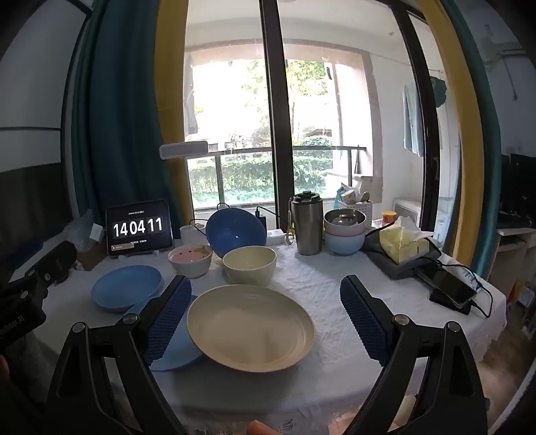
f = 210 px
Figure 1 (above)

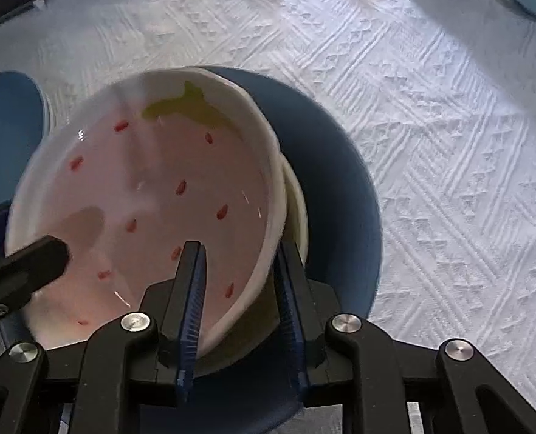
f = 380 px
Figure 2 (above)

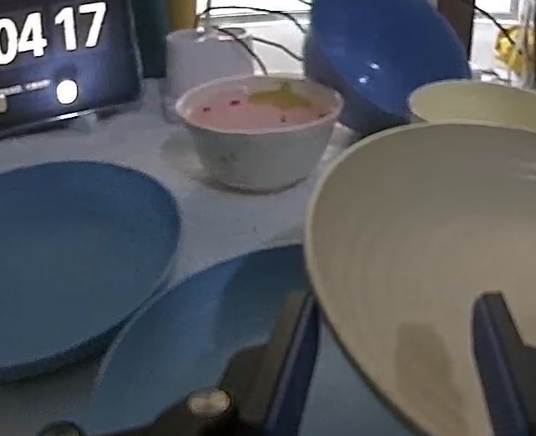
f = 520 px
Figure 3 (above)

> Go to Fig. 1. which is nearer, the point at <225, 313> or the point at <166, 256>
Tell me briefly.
The point at <225, 313>, by the look of it.
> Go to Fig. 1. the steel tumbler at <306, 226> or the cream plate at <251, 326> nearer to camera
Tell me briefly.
The cream plate, it seems.
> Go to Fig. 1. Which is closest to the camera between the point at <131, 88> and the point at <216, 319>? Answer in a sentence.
The point at <216, 319> is in front.
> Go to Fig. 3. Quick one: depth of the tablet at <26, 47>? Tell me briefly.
Somewhere near 44.9 cm.
